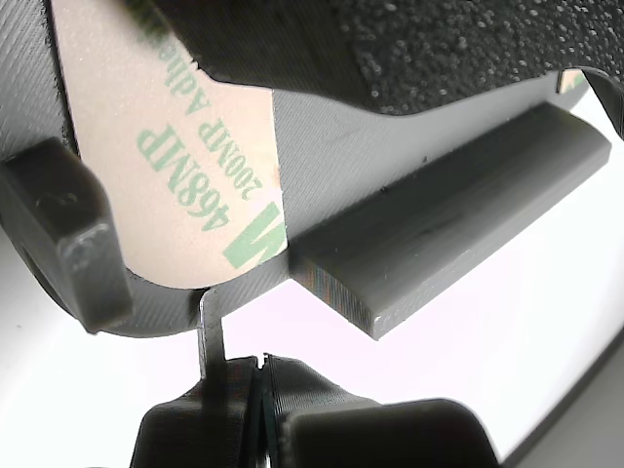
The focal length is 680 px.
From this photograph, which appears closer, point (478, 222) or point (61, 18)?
point (61, 18)

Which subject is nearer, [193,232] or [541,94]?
[193,232]

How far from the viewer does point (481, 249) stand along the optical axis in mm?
123

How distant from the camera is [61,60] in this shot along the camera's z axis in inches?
2.71

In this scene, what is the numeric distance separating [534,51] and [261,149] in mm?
49

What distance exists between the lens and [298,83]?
6.5 cm

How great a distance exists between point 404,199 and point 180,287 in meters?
0.05

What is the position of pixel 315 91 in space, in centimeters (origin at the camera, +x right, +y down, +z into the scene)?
(-0.1, -1.6, 6.5)

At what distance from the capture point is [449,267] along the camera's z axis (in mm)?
117

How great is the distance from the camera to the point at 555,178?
0.451ft

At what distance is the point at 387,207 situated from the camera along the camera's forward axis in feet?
0.41

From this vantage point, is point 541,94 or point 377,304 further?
point 541,94

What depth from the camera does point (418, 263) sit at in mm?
114

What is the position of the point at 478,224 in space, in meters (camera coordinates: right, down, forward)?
(0.029, -0.005, 0.124)

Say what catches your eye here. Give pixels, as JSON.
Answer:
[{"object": "tan film", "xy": [176, 157]}, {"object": "thin grey blade", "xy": [210, 332]}]

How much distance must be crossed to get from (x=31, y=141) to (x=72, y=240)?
21mm

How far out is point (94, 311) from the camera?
6.4 cm

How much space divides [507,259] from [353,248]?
0.661 feet
